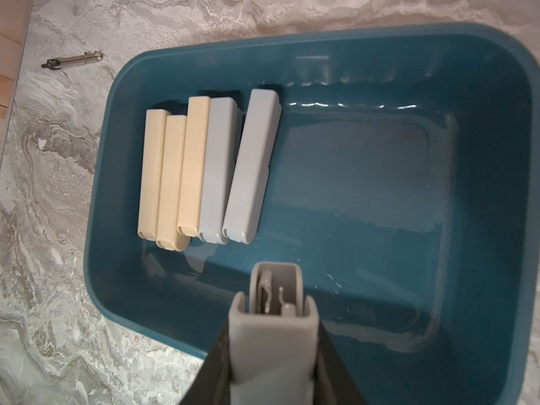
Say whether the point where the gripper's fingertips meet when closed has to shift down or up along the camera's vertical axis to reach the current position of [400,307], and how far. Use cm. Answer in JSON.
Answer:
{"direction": "down", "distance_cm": 3.8}

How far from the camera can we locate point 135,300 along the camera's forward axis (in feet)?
0.768

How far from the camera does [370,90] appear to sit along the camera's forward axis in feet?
0.675

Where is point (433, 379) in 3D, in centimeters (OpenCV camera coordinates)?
(12.3, 12.3, 17.0)

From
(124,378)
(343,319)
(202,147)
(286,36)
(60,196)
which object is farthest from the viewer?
(60,196)

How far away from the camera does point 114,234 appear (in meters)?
0.241

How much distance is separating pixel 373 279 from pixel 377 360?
0.062 m

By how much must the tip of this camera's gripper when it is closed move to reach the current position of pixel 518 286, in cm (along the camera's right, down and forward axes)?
(14.2, -0.4, 3.4)

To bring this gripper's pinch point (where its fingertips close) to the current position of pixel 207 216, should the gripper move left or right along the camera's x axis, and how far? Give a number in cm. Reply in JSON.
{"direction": "left", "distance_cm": 6.5}

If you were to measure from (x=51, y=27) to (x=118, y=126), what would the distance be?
1.131 feet

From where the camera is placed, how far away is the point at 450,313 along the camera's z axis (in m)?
0.186

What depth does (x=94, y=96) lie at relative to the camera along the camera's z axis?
0.349 meters

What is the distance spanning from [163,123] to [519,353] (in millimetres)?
325

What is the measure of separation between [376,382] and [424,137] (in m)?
0.193

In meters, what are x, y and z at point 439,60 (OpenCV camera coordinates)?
(0.124, -0.096, 0.162)

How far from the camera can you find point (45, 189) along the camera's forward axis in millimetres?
370

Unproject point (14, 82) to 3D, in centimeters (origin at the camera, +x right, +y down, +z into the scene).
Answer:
(-47.0, -20.6, 41.6)

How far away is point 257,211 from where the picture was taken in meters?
0.226

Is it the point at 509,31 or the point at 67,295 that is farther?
the point at 67,295

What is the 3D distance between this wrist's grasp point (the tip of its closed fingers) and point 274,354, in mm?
28

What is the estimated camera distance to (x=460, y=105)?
18.4cm

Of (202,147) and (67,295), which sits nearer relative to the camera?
(202,147)

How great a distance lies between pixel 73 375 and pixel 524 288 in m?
0.505

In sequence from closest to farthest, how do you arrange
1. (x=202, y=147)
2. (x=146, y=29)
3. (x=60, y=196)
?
(x=202, y=147) < (x=146, y=29) < (x=60, y=196)

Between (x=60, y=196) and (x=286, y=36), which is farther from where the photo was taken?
(x=60, y=196)

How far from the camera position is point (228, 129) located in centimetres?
23.1
